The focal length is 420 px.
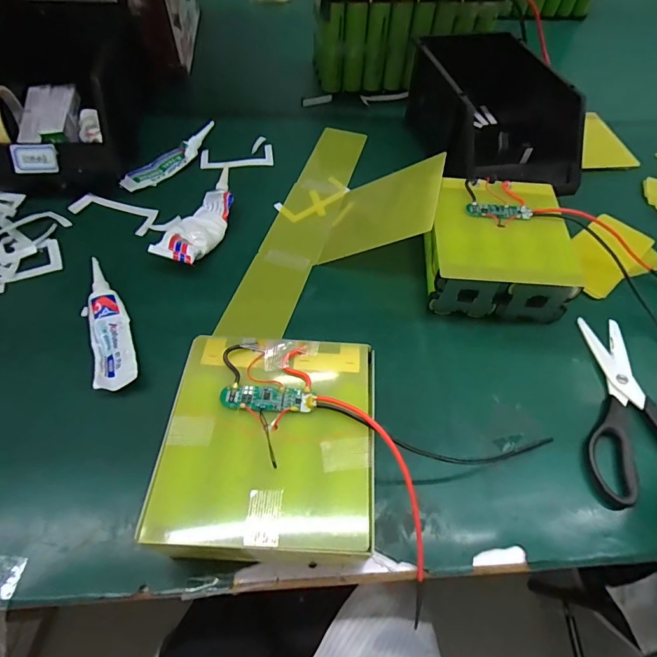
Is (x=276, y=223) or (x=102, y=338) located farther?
(x=276, y=223)

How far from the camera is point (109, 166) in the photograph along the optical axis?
511 millimetres

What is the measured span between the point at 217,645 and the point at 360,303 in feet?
1.174

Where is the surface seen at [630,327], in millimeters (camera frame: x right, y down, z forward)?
(319, -1, 429)

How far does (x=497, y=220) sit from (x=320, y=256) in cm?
19.7

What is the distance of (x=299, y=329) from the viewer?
43.2 cm

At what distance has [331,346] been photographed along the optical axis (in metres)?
0.328

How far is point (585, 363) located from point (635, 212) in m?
0.275

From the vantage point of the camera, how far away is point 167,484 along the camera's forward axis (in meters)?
0.266

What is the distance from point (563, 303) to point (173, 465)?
0.374m

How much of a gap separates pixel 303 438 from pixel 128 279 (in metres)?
0.276

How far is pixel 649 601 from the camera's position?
1.889ft

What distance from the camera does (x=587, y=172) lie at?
579 millimetres

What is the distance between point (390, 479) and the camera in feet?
1.103

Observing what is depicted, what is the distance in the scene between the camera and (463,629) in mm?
874

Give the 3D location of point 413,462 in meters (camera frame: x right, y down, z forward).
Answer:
(0.069, 0.109, 0.342)

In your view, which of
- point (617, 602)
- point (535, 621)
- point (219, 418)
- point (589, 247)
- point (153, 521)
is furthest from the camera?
point (535, 621)

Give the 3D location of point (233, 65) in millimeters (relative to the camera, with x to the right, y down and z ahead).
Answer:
(-219, -606, 953)

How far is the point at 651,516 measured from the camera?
0.322 metres

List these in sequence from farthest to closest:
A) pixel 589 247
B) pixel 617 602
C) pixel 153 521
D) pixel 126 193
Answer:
pixel 617 602 → pixel 126 193 → pixel 589 247 → pixel 153 521

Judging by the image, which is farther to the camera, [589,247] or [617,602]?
[617,602]

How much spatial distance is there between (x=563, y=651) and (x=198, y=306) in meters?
1.004

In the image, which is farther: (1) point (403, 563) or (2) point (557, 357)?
(2) point (557, 357)
